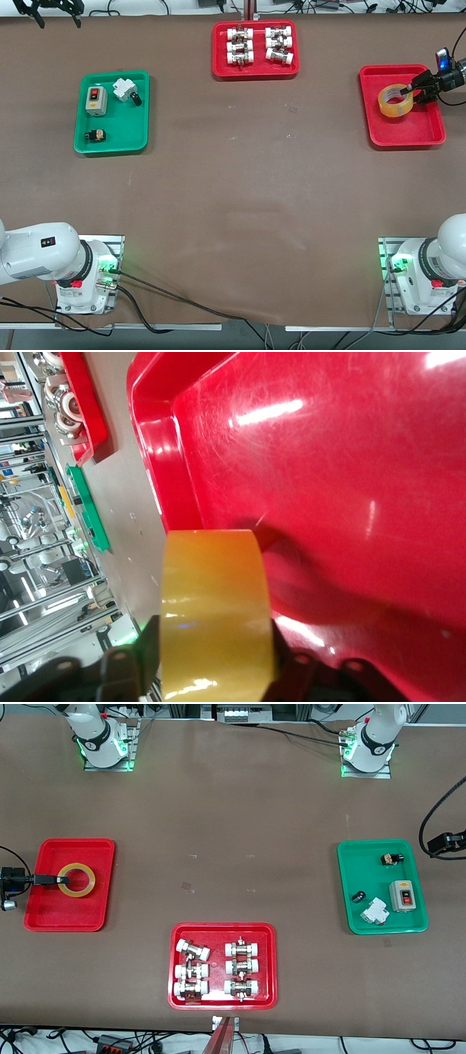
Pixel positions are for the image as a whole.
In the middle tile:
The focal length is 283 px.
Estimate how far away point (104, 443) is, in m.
0.495
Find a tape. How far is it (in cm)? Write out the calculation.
Position in the image: (216, 600)
Edges: (160, 615), (269, 615)
Size in pixels = 269 - 160 = 109 px
Physical size ≈ 4.6 cm
Depth = focal length · physical size / size in pixels = 283 · 4.6 / 109 = 11.9 cm
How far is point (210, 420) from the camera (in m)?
0.192
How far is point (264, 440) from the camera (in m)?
0.154
